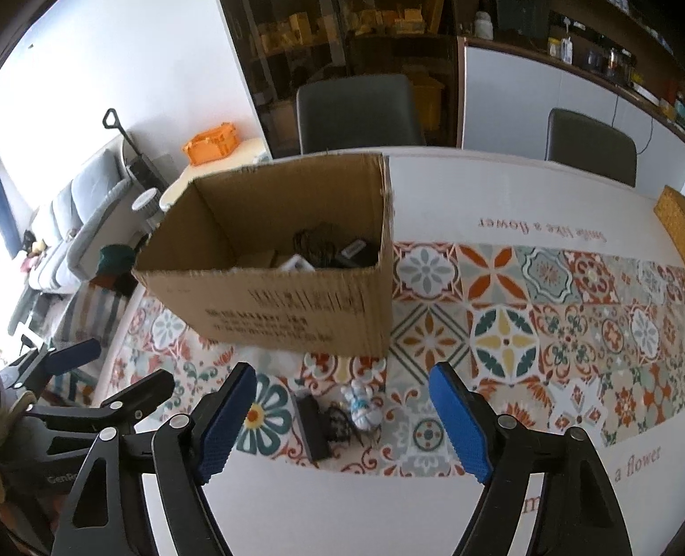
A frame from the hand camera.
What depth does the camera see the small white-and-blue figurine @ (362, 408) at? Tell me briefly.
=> Approximately 0.221 m.
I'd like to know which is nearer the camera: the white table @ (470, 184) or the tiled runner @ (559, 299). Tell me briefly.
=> Looks like the tiled runner.
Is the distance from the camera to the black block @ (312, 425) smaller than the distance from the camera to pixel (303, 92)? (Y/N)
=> Y.
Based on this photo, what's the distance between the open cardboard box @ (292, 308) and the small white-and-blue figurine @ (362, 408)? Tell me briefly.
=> Looks like 0.108 m.
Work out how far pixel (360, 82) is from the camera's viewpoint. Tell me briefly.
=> Looks like 0.705 m.
